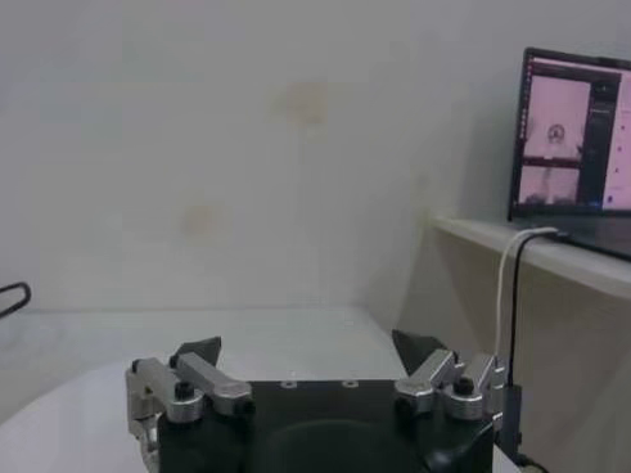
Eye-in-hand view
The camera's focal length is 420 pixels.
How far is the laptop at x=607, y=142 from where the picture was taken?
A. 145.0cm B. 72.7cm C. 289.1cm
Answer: B
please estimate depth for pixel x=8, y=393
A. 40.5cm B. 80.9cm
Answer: A
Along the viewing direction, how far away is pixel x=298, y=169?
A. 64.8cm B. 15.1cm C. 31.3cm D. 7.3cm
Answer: A
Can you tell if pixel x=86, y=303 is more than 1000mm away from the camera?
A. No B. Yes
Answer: A
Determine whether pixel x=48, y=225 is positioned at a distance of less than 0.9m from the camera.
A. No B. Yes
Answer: B
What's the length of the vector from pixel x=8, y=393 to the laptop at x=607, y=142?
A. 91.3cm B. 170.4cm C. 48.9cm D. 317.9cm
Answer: A
